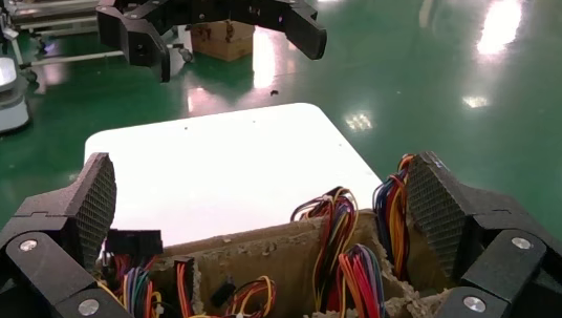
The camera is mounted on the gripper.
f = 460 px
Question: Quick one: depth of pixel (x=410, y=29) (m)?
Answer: ~3.457 m

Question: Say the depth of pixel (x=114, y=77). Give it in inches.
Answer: ~111.5 in

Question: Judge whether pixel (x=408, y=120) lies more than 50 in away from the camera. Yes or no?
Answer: yes

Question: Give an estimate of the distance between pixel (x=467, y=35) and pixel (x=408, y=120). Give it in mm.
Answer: ~1334 mm

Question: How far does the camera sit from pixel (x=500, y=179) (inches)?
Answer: ~80.8 in

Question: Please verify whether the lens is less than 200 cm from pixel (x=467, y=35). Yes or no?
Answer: no

